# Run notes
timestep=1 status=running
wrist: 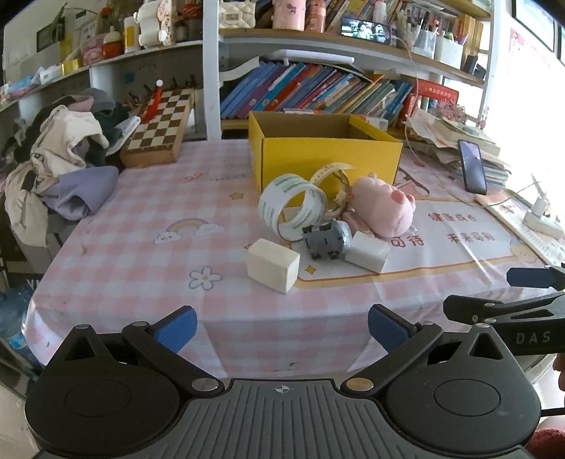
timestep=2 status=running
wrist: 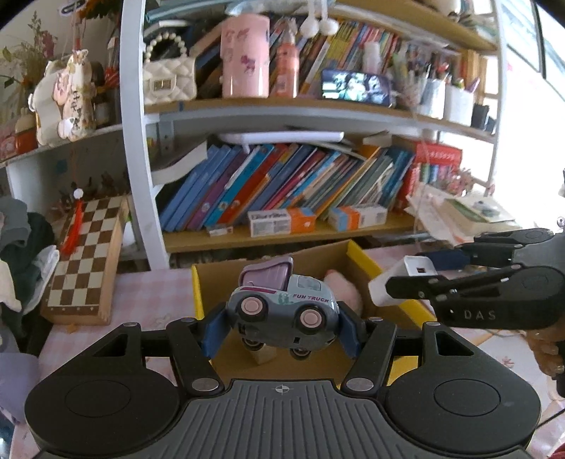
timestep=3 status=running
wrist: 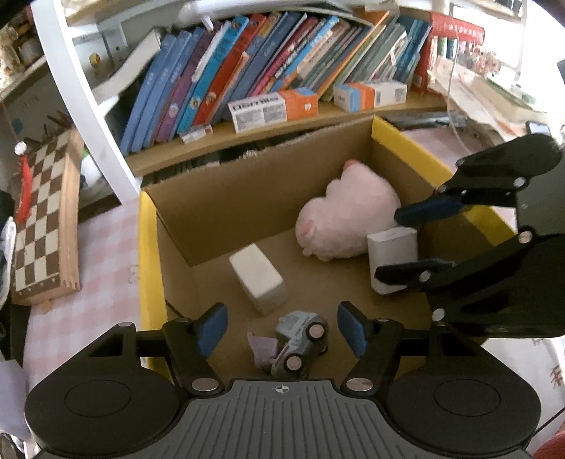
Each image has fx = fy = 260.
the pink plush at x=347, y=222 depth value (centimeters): 23.3
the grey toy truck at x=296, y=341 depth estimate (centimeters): 18.1
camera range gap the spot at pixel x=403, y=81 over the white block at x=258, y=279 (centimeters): 22.2
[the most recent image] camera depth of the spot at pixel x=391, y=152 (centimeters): 23.2
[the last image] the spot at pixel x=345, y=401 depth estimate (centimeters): 5.3
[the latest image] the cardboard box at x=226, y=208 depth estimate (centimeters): 24.8
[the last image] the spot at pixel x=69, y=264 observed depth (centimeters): 27.2
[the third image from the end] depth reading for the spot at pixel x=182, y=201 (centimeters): 43.7
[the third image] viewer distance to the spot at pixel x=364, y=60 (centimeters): 40.1
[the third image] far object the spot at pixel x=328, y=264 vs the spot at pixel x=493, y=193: spot at pixel x=328, y=264
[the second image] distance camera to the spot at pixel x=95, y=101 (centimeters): 38.8
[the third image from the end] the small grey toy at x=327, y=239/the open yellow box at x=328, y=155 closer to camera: small grey toy
